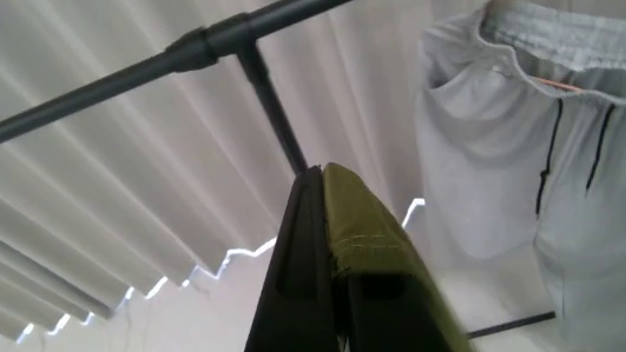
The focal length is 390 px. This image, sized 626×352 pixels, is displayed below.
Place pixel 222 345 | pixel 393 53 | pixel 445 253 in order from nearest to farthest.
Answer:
1. pixel 445 253
2. pixel 393 53
3. pixel 222 345

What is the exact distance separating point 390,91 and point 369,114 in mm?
93

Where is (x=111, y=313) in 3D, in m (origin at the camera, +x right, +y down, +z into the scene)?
(-0.889, 0.609, 1.600)

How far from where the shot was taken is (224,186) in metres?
1.295

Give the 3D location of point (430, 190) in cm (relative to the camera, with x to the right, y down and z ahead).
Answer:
(22.4, 2.8, 74.6)

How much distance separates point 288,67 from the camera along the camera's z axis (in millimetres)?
1039

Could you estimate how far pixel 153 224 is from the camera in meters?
1.352

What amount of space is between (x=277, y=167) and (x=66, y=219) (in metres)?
0.757

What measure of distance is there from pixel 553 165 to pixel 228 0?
75.4 cm

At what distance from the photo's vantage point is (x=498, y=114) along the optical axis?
1.791ft

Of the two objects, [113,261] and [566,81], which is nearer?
[566,81]

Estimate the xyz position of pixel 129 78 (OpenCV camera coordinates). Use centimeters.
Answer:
(-18.5, -9.8, 37.4)

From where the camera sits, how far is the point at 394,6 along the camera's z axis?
982 mm

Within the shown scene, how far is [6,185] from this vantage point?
3.681ft

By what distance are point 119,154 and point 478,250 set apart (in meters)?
1.010

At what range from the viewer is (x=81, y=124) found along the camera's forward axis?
40.89 inches

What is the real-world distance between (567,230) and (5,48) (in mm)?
1214

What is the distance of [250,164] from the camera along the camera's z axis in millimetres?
1242

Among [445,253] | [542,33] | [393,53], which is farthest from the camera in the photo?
[393,53]

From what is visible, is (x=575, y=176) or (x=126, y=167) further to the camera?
(x=126, y=167)

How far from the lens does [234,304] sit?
4.752 feet

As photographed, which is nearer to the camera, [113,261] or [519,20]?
[519,20]

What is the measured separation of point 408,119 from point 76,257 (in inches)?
51.64
